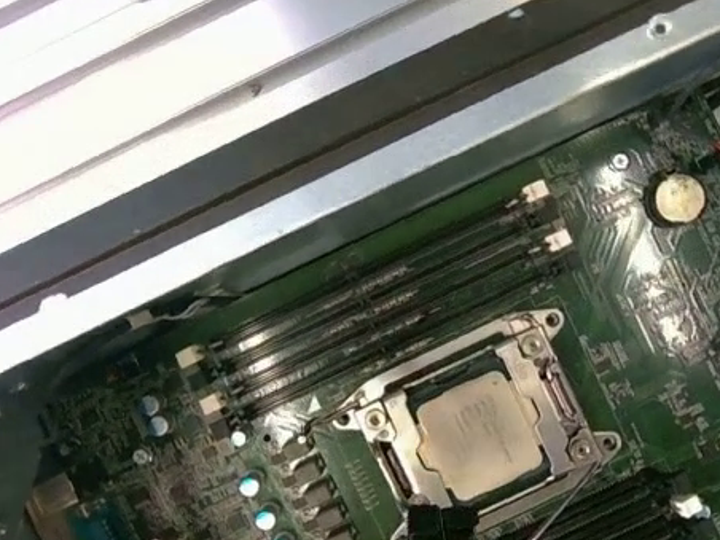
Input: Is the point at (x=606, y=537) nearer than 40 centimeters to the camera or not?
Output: yep
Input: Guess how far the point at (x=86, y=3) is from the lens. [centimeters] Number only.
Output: 29.1
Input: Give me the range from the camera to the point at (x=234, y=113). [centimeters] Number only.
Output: 28.8
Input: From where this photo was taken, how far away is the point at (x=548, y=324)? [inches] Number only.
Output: 9.9
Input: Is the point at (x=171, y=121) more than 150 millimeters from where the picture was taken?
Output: yep
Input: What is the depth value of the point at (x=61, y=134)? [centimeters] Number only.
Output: 29.0
